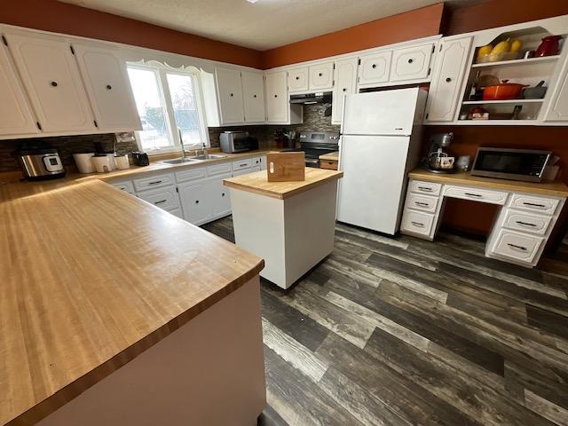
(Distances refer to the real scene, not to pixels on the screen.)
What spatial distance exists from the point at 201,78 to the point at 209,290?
3683mm

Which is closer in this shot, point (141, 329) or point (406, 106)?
point (141, 329)

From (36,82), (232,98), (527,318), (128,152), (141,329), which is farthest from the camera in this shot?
(232,98)

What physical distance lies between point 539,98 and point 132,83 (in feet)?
13.8

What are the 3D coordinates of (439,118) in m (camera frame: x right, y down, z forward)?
(1.67, -1.01, 2.48)

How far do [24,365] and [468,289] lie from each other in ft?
8.54

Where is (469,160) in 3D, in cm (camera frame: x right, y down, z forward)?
(207, -59, 258)

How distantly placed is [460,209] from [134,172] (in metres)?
3.81

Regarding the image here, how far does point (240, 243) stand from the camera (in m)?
2.13

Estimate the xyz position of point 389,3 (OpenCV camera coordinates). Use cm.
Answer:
(106, -210, 233)

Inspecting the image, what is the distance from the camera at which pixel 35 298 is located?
2.12ft

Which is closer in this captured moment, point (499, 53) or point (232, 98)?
point (499, 53)

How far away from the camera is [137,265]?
78 cm

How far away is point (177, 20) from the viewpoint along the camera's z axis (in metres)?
2.62

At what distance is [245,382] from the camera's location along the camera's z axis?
36.8 inches

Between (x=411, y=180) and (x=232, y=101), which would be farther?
(x=232, y=101)

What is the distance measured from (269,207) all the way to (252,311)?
970 millimetres

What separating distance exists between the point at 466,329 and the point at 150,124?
154 inches

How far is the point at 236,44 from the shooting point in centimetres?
353

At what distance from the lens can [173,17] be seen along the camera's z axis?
252 cm

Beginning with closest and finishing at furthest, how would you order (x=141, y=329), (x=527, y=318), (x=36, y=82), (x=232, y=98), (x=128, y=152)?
(x=141, y=329)
(x=527, y=318)
(x=36, y=82)
(x=128, y=152)
(x=232, y=98)

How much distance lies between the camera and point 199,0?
2.18 m

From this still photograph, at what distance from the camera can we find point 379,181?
2686 mm
